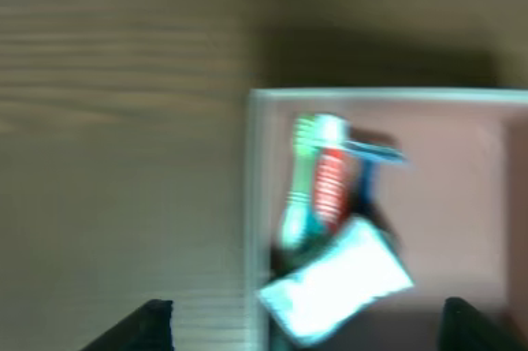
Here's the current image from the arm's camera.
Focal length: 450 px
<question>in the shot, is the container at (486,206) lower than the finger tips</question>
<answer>No</answer>
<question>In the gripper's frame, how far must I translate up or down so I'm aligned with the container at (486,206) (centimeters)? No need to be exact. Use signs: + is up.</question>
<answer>-11</answer>
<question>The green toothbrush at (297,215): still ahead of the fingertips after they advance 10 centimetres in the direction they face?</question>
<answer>Yes</answer>
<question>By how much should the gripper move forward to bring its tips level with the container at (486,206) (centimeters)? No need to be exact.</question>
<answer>22</answer>
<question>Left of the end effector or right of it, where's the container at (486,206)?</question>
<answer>right</answer>
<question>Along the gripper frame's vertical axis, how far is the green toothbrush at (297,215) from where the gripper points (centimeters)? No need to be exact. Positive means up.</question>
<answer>-10</answer>
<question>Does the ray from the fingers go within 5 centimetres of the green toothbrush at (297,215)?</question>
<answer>No</answer>
